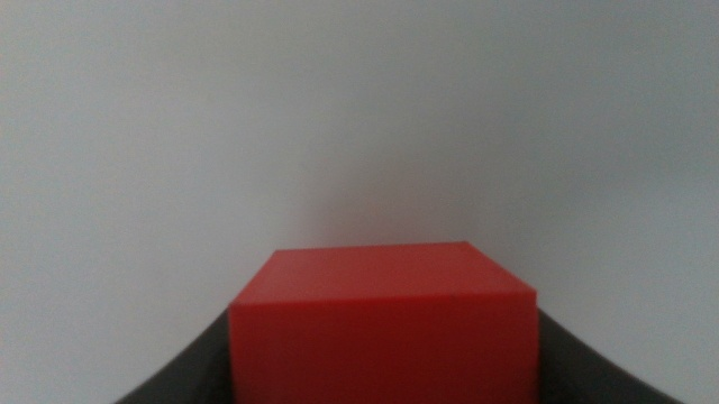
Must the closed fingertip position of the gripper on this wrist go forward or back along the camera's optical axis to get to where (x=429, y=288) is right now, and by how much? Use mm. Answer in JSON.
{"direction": "back", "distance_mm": 21}

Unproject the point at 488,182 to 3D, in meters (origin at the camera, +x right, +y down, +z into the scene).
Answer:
(0.037, -0.007, 0.154)

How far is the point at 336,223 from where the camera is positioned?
0.153 meters

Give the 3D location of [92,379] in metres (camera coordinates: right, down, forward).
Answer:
(-0.082, 0.053, 0.153)

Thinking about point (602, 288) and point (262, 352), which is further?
point (602, 288)

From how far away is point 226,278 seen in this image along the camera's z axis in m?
0.152

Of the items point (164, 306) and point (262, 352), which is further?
point (164, 306)

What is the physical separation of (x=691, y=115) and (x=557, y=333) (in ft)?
0.335

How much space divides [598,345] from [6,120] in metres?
0.188

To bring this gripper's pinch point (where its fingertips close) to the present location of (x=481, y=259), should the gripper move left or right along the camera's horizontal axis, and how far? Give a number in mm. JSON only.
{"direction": "right", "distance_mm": 26}

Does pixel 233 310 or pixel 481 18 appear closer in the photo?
pixel 233 310

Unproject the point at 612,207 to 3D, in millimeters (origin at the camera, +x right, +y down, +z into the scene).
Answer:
(76, 1, 157)

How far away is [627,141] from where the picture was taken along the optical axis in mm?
154

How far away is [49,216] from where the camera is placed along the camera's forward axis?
147 mm

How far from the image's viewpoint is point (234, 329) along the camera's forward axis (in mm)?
92

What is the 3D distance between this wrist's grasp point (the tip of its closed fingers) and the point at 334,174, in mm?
51

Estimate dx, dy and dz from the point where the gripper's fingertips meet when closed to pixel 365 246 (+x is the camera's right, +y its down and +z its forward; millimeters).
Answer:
(-4, -16, 31)

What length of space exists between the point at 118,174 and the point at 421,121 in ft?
0.293

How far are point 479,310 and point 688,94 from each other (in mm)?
110

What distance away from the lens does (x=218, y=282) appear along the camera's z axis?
0.152 m

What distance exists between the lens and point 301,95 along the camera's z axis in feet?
0.485

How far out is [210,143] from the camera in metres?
0.148

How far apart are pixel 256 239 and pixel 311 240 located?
0.053ft

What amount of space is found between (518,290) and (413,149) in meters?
0.065

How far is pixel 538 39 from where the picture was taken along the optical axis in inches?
5.88
